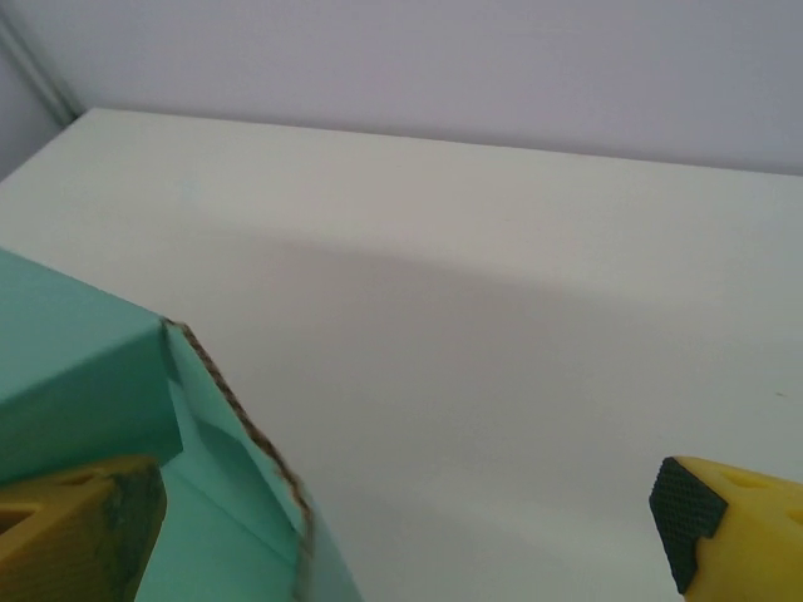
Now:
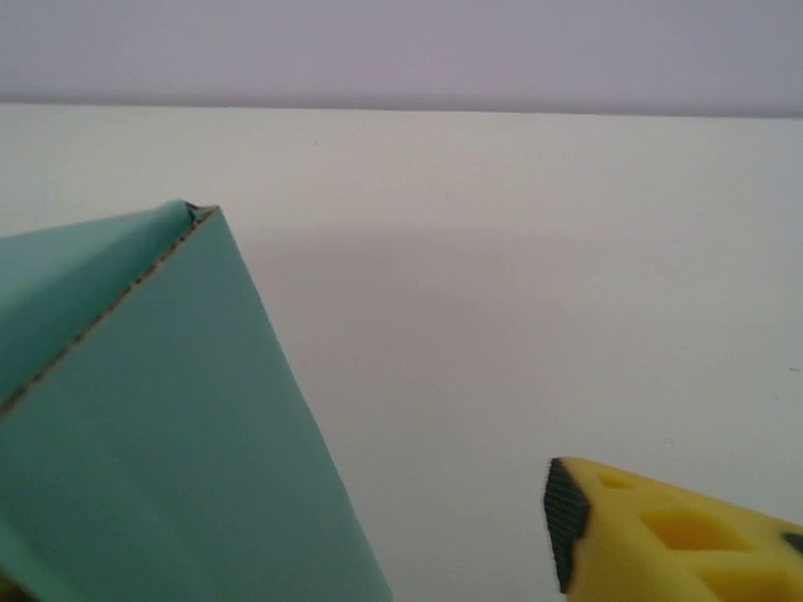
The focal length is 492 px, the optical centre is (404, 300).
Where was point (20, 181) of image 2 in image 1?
[166, 177]
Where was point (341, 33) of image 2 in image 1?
[430, 78]
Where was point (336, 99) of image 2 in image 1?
[420, 130]
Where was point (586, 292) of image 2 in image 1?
[608, 312]
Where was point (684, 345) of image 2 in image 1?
[684, 363]
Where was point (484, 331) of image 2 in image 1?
[518, 333]
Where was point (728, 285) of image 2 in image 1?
[733, 319]
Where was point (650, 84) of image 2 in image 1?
[695, 138]
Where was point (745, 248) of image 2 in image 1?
[756, 290]
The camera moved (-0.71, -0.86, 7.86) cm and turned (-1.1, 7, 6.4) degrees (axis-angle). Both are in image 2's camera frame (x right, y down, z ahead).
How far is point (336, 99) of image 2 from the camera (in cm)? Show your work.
Same point in image 1: (420, 130)
Lens distortion: small
Corrected for the turn = (420, 130) rotated by (1.1, -7, -6.4) degrees = (340, 121)
Disparity in y = 121 - 99 = 22 px
Pixels from centre = 121 - 300 = -179 px
Depth = (focal length * move down - pixels from centre * move ahead) / disparity = (492 * (-0.86) - (-179) * 7.86) / 22 = (-423.12 - (-1406.94)) / 22 = 983.82 / 22 = 44.7 cm
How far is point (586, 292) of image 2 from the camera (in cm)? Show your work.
Same point in image 1: (608, 312)
Lens distortion: small
Corrected for the turn = (608, 312) rotated by (1.1, -7, -6.4) degrees = (540, 284)
Disparity in x = 540 - 586 = -46 px
Pixels from centre = 540 - 404 = 136 px
Depth = (focal length * move right - pixels from centre * move ahead) / disparity = (492 * (-0.71) - 136 * 7.86) / (-46) = (-349.32 - 1068.96) / (-46) = -1418.28 / (-46) = 30.8 cm
